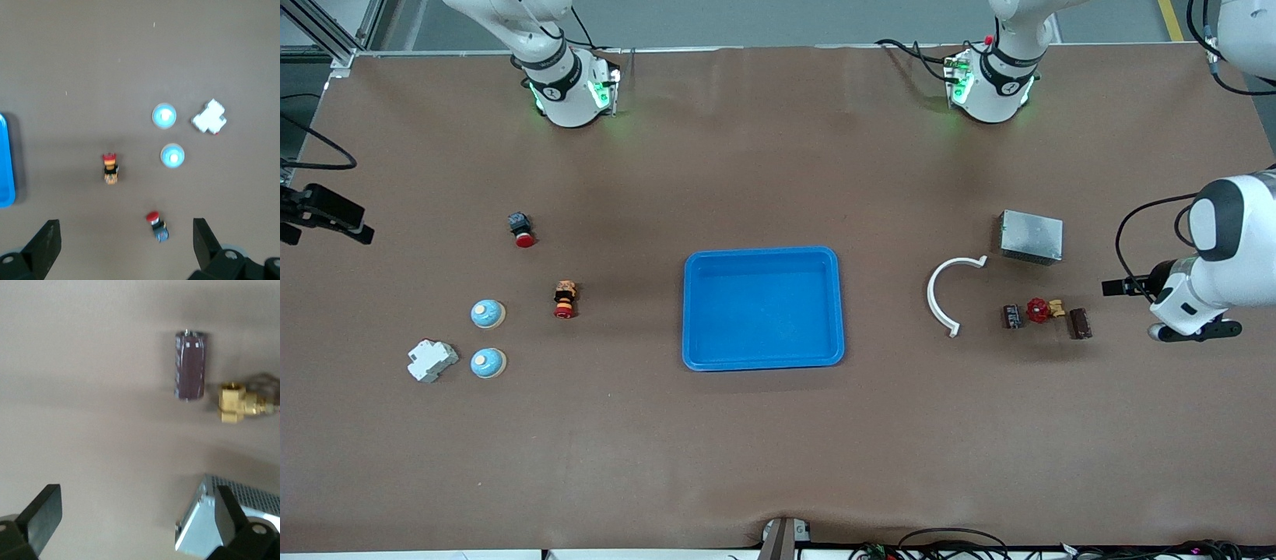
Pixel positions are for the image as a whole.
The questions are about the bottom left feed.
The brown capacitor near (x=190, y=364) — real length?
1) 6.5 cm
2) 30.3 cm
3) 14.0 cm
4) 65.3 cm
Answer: 1
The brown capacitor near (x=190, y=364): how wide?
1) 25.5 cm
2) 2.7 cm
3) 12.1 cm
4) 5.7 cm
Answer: 2
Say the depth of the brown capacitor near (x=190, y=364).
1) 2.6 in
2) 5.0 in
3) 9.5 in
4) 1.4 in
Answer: 3
